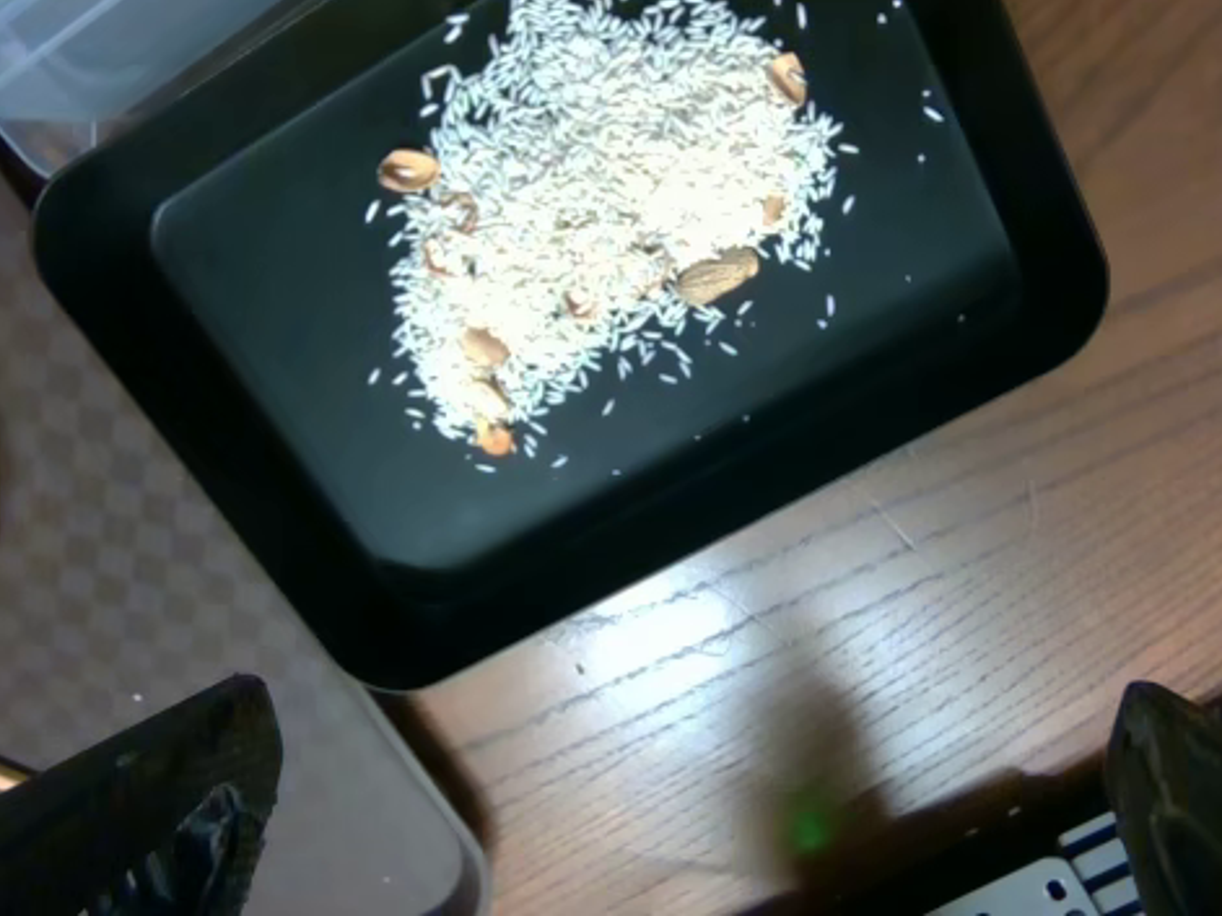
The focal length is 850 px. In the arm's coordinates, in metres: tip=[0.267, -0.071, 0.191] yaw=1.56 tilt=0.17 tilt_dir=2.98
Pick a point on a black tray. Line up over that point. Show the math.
Black tray: pixel (214, 263)
Spot straight below the gripper: (670, 395)
Offset right in the picture ≈ -0.151 m
Offset up in the picture ≈ 0.044 m
Picture right, in the arm's axes = (cos(yaw), sin(yaw)) = (cos(1.56), sin(1.56)) = (0.011, 1.000)
Picture up, in the arm's axes = (-sin(yaw), cos(yaw)) = (-1.000, 0.011)
Move = offset right × picture right + offset up × picture up = -0.151 × (0.011, 1.000) + 0.044 × (-1.000, 0.011) = (-0.046, -0.151) m
Goal = tip + move = (0.267, -0.071) + (-0.046, -0.151) = (0.221, -0.222) m
Distance to move = √((-0.046)² + (-0.151)²) = 0.158 m
Lined up before moving (within 0.02 m)? 0.158 ≥ 0.02, so no
